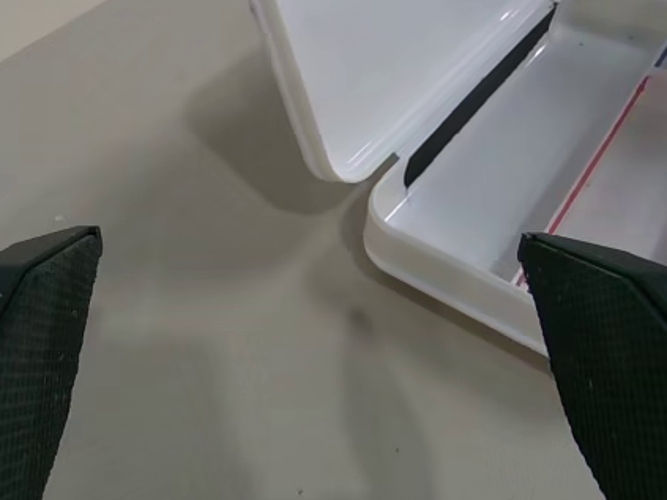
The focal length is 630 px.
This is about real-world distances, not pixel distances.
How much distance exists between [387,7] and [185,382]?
4.63 inches

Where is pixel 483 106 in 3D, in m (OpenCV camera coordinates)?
(0.054, -0.052, 0.230)

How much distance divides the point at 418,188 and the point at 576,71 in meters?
0.104

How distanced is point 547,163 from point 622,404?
0.147 meters

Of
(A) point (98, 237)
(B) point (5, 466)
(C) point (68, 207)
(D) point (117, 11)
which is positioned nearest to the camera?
(B) point (5, 466)

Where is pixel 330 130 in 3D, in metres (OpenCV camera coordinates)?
(-0.001, -0.031, 0.160)

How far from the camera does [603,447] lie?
0.279ft

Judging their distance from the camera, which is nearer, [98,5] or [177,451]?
[177,451]

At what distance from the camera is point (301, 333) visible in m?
0.171

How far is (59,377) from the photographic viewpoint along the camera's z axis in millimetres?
82

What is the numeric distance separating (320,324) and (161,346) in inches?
1.71

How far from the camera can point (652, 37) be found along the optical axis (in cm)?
26.9

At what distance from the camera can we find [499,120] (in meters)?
0.229

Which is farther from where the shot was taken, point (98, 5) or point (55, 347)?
point (98, 5)

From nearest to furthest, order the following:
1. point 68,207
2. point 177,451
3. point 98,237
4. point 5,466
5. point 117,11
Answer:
point 5,466, point 98,237, point 177,451, point 68,207, point 117,11

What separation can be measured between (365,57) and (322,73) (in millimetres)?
20

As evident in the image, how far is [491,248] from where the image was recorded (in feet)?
0.616

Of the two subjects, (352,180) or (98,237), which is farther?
(352,180)

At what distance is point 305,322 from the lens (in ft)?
0.569

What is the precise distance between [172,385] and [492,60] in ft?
0.502

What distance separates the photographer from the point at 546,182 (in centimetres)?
20.8

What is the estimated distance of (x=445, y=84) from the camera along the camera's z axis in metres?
0.205

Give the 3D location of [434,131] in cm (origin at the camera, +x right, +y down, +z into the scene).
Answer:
(3.0, -3.6, 19.1)
